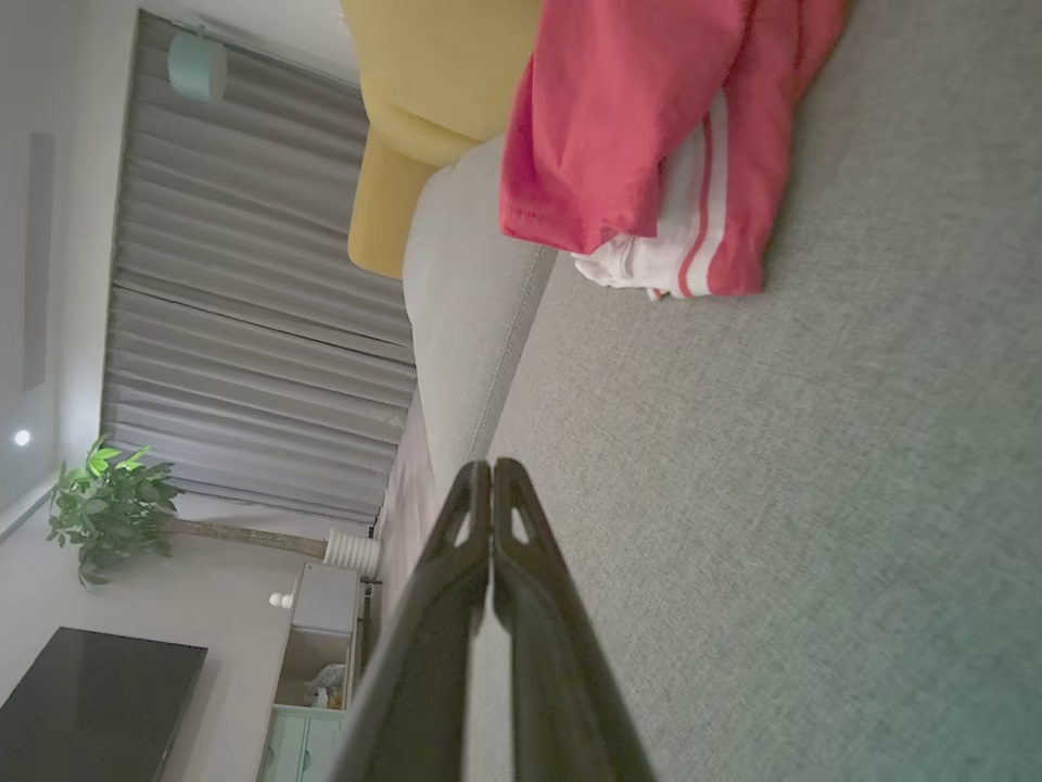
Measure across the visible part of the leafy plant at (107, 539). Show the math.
Actual span ≈ 71.5 cm
Edges: (100, 583), (122, 460)
Span in pixels = √((122 − 100)² + (583 − 460)²) = 125 px
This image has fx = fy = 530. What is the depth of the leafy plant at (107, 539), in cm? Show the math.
Distance = focal length × actual span / span in pixels = 530 × 71.5 / 125 = 303.2 cm
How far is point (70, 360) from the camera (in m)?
3.438
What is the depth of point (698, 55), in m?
0.174
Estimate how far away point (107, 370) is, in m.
3.547
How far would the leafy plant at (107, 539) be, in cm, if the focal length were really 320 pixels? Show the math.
Distance = focal length × actual span / span in pixels = 320 × 71.5 / 125 = 183.0 cm
